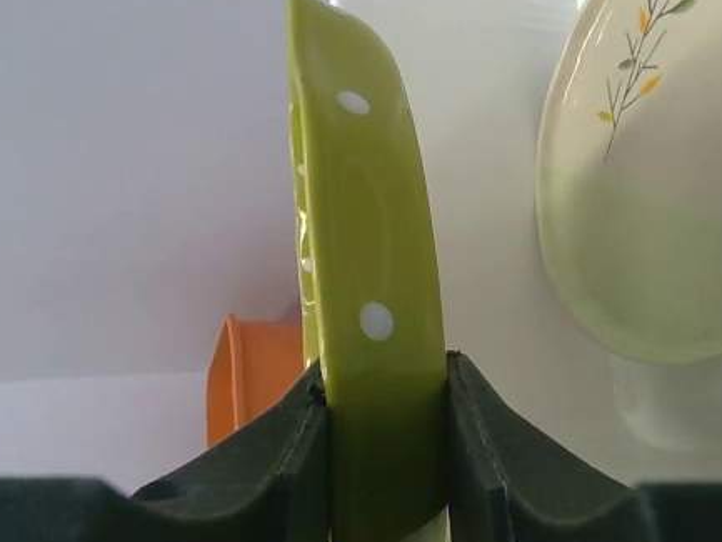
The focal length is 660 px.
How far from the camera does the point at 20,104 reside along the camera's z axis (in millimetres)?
532

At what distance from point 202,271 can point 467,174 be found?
538mm

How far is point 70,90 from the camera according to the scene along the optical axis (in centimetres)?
52.8

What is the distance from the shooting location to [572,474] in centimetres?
7.8

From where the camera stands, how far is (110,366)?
3.413ft

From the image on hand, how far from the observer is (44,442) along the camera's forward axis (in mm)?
1028

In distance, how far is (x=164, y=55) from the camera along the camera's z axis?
0.51 m

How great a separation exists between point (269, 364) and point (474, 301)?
1.479 ft

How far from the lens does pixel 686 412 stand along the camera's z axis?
1.032ft

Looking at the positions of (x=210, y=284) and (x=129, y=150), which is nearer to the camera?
(x=129, y=150)

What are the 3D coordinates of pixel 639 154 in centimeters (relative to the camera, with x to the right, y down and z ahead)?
(12.2, -5.1, 28.0)

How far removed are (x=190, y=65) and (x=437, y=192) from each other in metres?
0.28

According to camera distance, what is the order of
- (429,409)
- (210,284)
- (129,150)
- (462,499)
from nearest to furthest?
(462,499), (429,409), (129,150), (210,284)

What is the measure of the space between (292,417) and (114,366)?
102.0 cm

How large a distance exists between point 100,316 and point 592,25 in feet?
2.45

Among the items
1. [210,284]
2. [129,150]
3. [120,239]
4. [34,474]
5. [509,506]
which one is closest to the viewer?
[509,506]

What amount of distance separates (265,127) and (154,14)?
5.91 inches

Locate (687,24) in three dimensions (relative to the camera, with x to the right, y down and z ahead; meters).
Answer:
(0.134, -0.101, 0.260)

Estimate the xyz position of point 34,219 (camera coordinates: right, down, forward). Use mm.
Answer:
(-324, -51, 668)

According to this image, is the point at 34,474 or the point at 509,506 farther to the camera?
the point at 34,474

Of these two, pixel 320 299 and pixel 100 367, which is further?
pixel 100 367

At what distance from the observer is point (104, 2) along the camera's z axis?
0.46 meters

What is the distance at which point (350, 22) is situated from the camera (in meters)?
0.14
